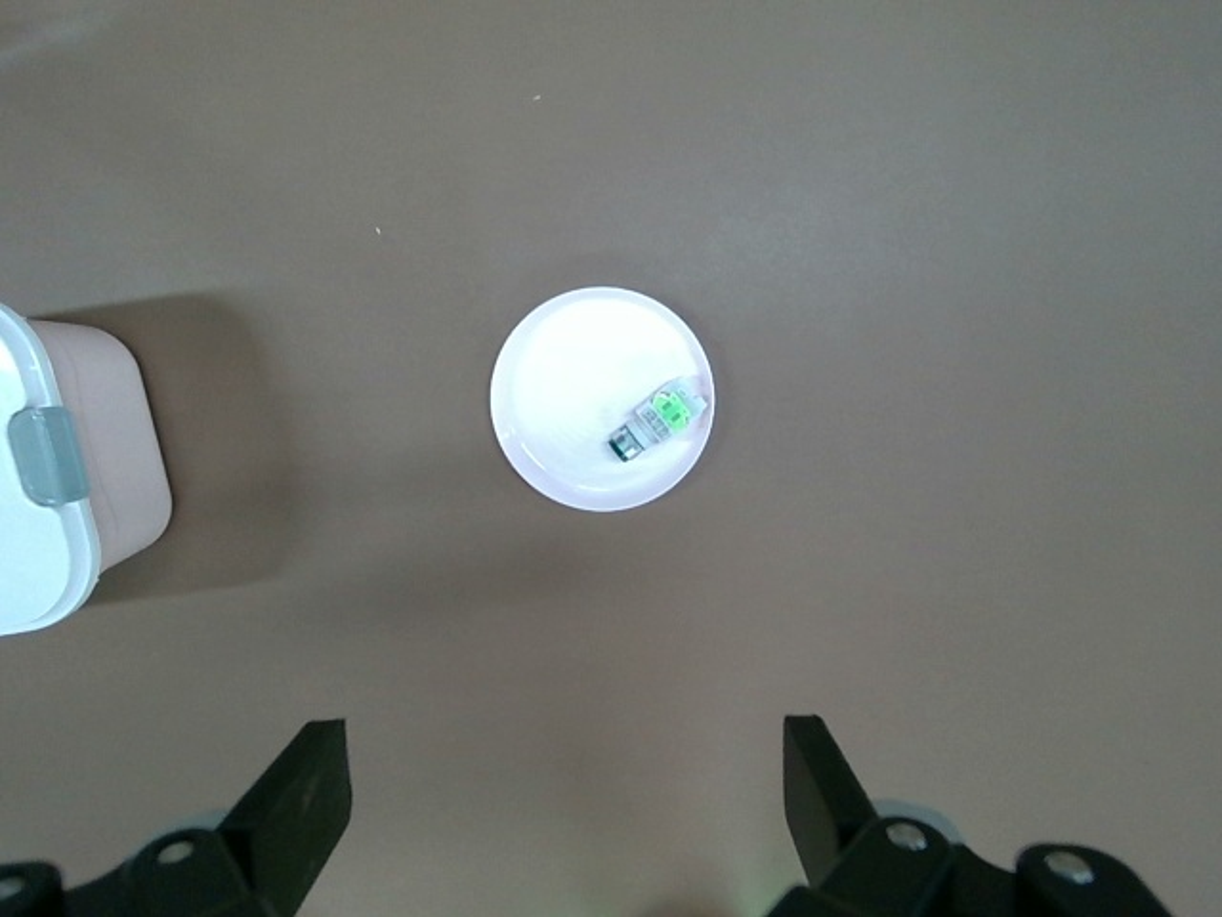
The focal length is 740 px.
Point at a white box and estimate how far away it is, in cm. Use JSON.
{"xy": [42, 512], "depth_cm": 49.6}
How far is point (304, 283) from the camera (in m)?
0.62
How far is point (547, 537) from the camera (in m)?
0.65
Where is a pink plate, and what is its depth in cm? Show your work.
Location: (566, 404)
Edge pixels: (544, 302), (660, 495)
Size in pixels = √((660 − 544)² + (495 − 302)²) = 225 px
Real size ≈ 18.5 cm
Distance = focal length × real size ÷ size in pixels = 740 × 18.5 ÷ 225 = 60.8 cm
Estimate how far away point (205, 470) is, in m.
0.65
